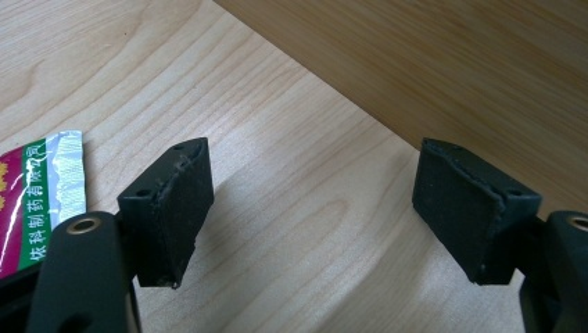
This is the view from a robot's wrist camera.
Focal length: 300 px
Q: Give me the depth of the sachet @ (43, 188). In cm, please.
A: About 9.5 cm
Q: What distance separates the box wall @ (450, 63) from the camera? In cm, please.
A: About 8.0 cm
Q: Depth of the spot at (189, 49) from the viewer? In cm, please.
A: About 13.1 cm
Q: What is the Euclidean distance between the box wall @ (450, 63) and the sachet @ (43, 188)? In cm, please.
A: About 12.7 cm
Q: From this vantage point, how far off is the spot at (36, 242)? In cm, please.
A: About 8.9 cm
Q: how far apart the spot at (36, 242) and the spot at (336, 294)
In cm, please.
A: About 9.1 cm
